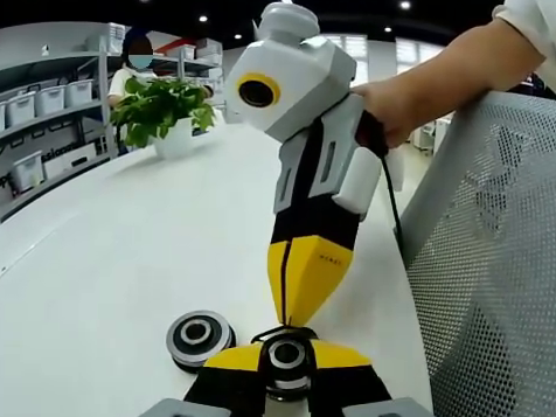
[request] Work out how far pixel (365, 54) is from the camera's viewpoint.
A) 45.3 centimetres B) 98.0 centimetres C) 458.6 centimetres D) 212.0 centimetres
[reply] C
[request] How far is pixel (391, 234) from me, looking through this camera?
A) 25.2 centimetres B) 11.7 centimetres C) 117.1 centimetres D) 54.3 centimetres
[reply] A
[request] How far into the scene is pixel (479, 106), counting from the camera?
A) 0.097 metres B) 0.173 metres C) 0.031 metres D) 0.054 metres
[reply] B
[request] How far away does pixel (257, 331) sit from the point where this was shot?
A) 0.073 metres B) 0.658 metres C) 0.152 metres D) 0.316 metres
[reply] C
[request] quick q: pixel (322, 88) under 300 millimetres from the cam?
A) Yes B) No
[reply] A
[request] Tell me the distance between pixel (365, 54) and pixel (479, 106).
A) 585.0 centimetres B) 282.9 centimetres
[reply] A
